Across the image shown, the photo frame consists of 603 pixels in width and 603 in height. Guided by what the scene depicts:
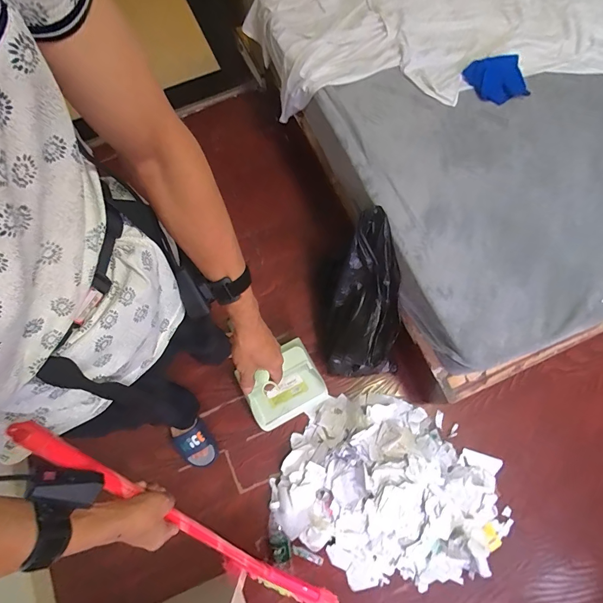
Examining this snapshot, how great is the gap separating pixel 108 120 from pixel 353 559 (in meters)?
1.359

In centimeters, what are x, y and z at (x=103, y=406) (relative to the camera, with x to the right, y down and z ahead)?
(-25.0, 13.3, 44.2)

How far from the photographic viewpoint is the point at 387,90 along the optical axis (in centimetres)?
111.9

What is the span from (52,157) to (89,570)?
4.829 feet

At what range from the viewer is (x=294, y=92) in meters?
1.214

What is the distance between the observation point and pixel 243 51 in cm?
166.7

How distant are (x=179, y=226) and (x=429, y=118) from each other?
1.037 metres

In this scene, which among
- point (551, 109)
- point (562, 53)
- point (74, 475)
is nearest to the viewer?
point (74, 475)

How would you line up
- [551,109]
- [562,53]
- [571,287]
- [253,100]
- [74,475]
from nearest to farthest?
[74,475] → [571,287] → [551,109] → [562,53] → [253,100]

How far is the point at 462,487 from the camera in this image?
3.852ft

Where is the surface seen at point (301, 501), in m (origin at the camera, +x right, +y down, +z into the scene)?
(-0.001, 0.682, 1.207)

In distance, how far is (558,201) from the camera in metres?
1.064

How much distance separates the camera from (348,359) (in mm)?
1155

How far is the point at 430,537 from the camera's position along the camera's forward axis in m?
1.112

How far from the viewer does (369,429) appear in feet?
3.971

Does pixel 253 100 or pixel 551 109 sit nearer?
pixel 551 109

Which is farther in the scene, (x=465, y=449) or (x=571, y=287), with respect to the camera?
(x=465, y=449)

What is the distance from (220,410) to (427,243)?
0.918 m

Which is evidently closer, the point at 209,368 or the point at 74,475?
the point at 74,475

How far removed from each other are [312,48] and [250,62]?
1.983 feet

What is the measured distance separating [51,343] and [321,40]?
51.26 inches

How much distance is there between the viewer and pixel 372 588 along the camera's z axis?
1167 millimetres

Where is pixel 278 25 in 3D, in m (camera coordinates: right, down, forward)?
(-0.078, -0.918, 1.172)
